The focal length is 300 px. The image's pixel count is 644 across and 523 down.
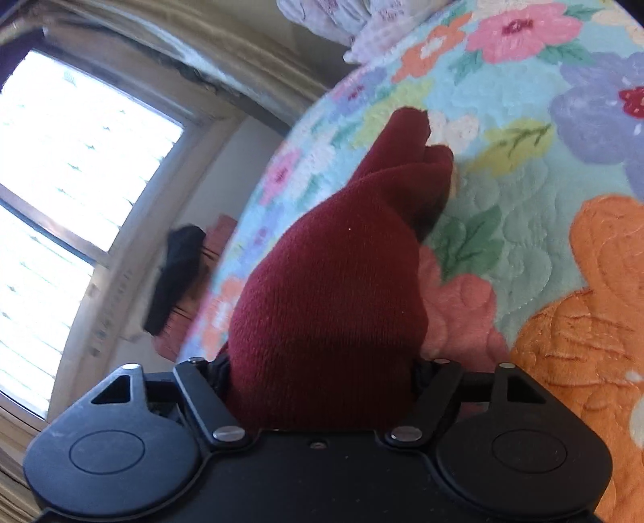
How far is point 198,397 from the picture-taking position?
0.227 feet

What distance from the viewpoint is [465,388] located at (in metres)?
0.079

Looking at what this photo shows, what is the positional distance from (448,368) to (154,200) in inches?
44.51

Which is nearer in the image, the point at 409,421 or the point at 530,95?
the point at 409,421

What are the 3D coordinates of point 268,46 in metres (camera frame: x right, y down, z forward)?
(-0.210, -0.995, 0.976)

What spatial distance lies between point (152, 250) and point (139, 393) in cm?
103.6

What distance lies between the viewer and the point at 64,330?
801 millimetres

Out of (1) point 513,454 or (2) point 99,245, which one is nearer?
(1) point 513,454

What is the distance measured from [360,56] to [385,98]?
0.324 metres

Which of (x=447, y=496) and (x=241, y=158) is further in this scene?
(x=241, y=158)

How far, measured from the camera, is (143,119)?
1.036 metres

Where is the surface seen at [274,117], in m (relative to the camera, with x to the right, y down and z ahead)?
(-0.189, -0.713, 1.163)

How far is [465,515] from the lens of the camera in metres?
0.034

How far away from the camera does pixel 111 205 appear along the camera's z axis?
97.0cm

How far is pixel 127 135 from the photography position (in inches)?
39.91

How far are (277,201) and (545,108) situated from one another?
19.19 inches

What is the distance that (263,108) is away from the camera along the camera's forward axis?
112.1 centimetres
